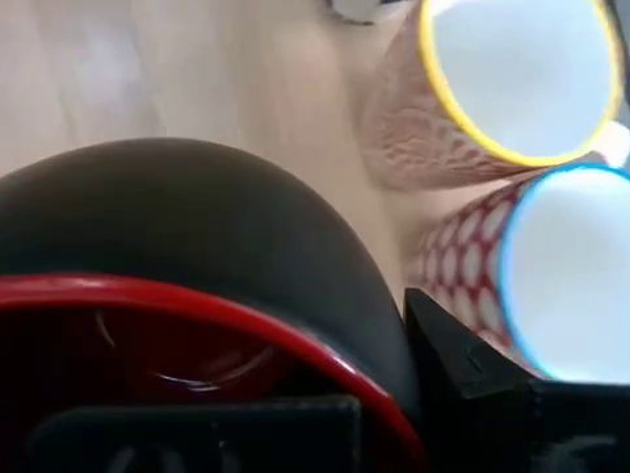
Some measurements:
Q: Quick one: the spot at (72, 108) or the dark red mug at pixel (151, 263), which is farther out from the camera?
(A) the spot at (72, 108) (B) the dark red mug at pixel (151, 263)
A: (A)
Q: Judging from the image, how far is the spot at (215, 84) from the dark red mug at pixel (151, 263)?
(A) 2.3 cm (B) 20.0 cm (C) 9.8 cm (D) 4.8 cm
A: (B)
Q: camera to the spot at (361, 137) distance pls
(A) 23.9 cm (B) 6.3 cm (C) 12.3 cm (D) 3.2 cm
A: (A)
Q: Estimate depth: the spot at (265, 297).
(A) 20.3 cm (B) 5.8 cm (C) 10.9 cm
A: (B)
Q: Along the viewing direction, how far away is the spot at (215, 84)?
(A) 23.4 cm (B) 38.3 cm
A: (A)
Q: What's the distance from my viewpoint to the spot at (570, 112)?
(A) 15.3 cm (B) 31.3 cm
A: (A)
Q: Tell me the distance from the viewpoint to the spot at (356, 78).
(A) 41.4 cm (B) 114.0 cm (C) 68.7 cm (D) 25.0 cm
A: (D)
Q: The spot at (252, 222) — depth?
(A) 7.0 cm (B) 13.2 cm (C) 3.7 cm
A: (A)
